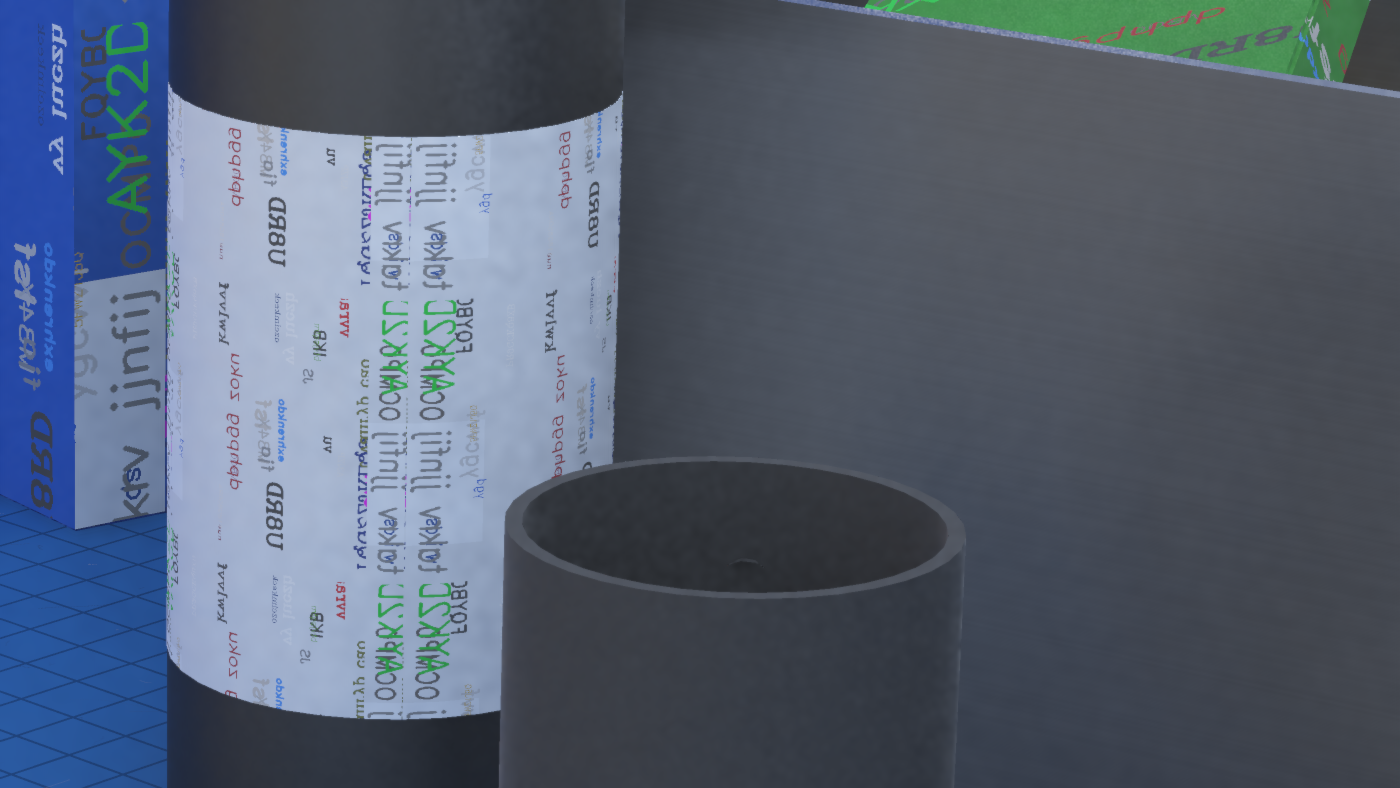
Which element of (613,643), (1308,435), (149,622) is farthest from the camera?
(149,622)

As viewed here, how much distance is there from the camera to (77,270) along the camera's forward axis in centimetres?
121.9

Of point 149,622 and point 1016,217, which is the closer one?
point 1016,217

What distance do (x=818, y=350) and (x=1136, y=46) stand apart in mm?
125

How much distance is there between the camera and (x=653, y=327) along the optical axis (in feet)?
3.480

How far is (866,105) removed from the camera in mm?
1022

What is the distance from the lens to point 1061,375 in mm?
1013

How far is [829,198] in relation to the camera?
103.2 cm

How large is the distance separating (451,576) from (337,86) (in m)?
0.098

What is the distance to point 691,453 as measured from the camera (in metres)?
1.063

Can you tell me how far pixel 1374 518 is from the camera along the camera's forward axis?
0.985 meters

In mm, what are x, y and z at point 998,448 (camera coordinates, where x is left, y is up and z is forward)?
(-58, -11, 1024)

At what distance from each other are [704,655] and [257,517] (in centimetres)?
17.0

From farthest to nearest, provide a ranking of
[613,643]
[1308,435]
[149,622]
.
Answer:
1. [149,622]
2. [1308,435]
3. [613,643]

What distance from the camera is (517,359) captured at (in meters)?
0.993

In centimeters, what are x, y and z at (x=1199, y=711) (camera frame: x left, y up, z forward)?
(-9.7, -6.2, 101.4)

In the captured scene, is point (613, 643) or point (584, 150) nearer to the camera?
point (613, 643)

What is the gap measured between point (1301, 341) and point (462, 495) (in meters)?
0.161

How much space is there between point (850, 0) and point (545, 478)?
34.0cm

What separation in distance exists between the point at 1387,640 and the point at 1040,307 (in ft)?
0.305

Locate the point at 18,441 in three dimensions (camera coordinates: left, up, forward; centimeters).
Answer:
(16.3, -1.1, 125.1)

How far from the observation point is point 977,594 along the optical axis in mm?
1035
